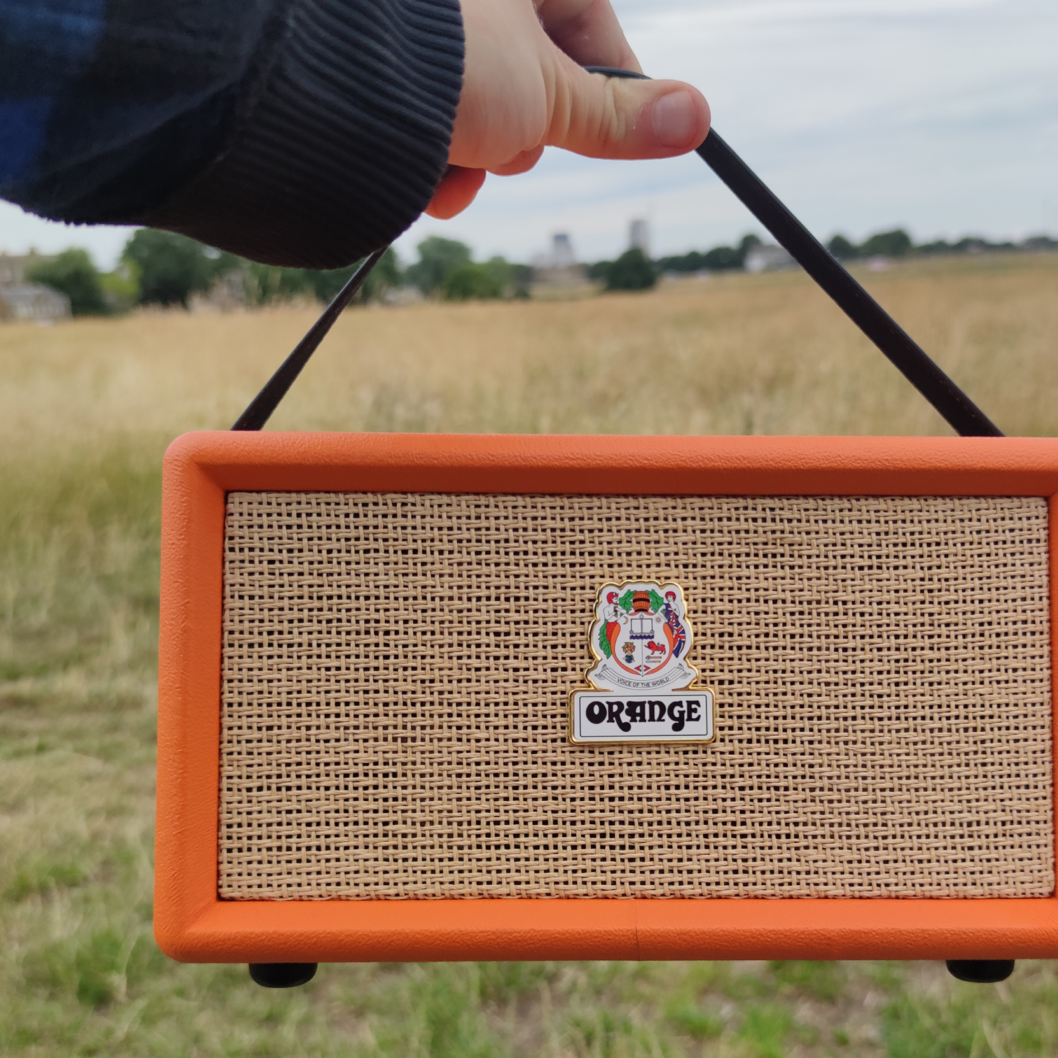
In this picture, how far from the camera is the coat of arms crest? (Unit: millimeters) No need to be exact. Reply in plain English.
Roughly 374 mm.

